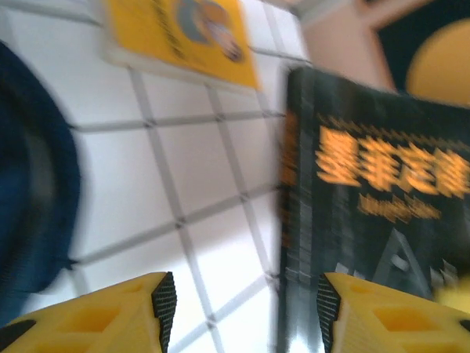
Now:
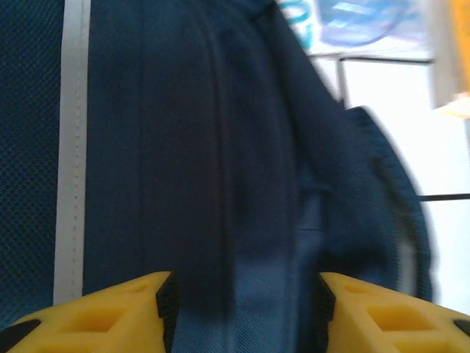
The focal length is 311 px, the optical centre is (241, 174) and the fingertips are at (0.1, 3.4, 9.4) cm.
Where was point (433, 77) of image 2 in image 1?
[94, 33]
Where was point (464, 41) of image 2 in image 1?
[114, 7]
